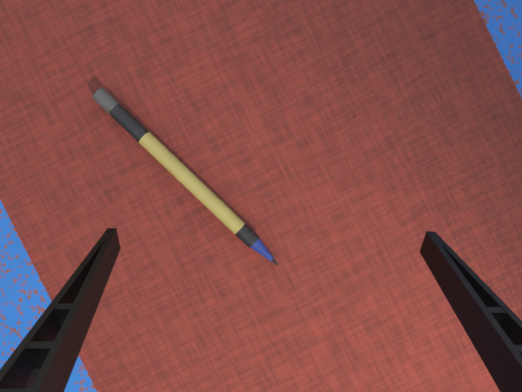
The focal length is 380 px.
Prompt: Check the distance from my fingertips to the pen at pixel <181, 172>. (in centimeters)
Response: About 10.9 cm

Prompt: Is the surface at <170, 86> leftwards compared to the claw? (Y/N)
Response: Y

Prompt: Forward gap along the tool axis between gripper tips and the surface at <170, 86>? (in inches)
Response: About 5.1 in

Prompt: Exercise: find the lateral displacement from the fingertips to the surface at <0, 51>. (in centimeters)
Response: 14.8 cm to the left

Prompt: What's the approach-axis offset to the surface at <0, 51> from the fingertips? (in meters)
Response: About 0.138 m

